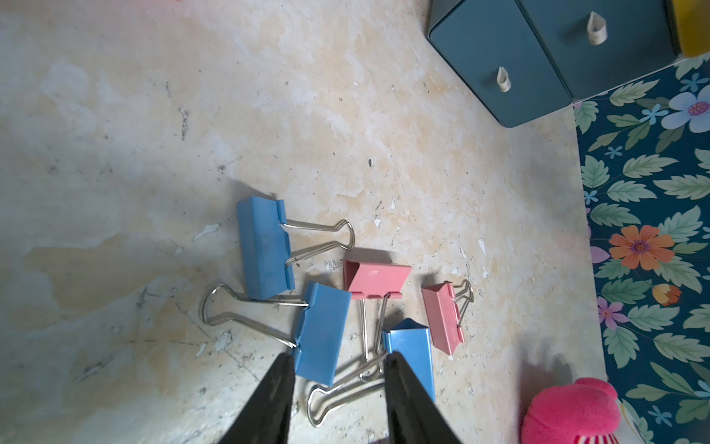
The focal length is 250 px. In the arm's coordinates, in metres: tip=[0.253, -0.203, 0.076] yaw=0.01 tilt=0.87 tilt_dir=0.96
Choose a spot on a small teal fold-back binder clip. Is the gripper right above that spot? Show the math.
Small teal fold-back binder clip: pixel (326, 304)
Spot straight below the gripper: (283, 334)
Offset right in the picture ≈ 0.023 m
Offset up in the picture ≈ 0.016 m
Picture right, in the arm's axes = (cos(yaw), sin(yaw)) = (cos(0.01), sin(0.01)) = (1.000, 0.010)
Picture up, in the arm's axes = (-sin(yaw), cos(yaw)) = (-0.010, 1.000)
Move = offset right × picture right + offset up × picture up = 0.023 × (1.000, 0.010) + 0.016 × (-0.010, 1.000) = (0.023, 0.016) m
New position = tip + move = (0.253, -0.203) + (0.023, 0.016) = (0.276, -0.187) m
Distance to move = √(0.023² + 0.016²) = 0.028 m
Lined up (within 0.02 m)? 0.028 ≥ 0.02, so no
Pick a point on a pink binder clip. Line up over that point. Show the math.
Pink binder clip: pixel (442, 298)
Spot straight below the gripper: (283, 334)
Offset right in the picture ≈ 0.133 m
Offset up in the picture ≈ 0.015 m
Picture right, in the arm's axes = (cos(yaw), sin(yaw)) = (cos(0.01), sin(0.01)) = (1.000, 0.010)
Picture up, in the arm's axes = (-sin(yaw), cos(yaw)) = (-0.010, 1.000)
Move = offset right × picture right + offset up × picture up = 0.133 × (1.000, 0.010) + 0.015 × (-0.010, 1.000) = (0.133, 0.016) m
New position = tip + move = (0.253, -0.203) + (0.133, 0.016) = (0.386, -0.187) m
Distance to move = √(0.133² + 0.016²) = 0.134 m
Lined up to begin with (within 0.02 m)? 0.134 ≥ 0.02, so no
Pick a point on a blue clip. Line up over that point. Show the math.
Blue clip: pixel (408, 339)
Spot straight below the gripper: (283, 334)
Offset right in the picture ≈ 0.089 m
Offset up in the picture ≈ -0.011 m
Picture right, in the arm's axes = (cos(yaw), sin(yaw)) = (cos(0.01), sin(0.01)) = (1.000, 0.010)
Picture up, in the arm's axes = (-sin(yaw), cos(yaw)) = (-0.010, 1.000)
Move = offset right × picture right + offset up × picture up = 0.089 × (1.000, 0.010) + (-0.011) × (-0.010, 1.000) = (0.089, -0.010) m
New position = tip + move = (0.253, -0.203) + (0.089, -0.010) = (0.342, -0.213) m
Distance to move = √(0.089² + (-0.010)²) = 0.090 m
Lined up to begin with (within 0.02 m)? 0.090 ≥ 0.02, so no
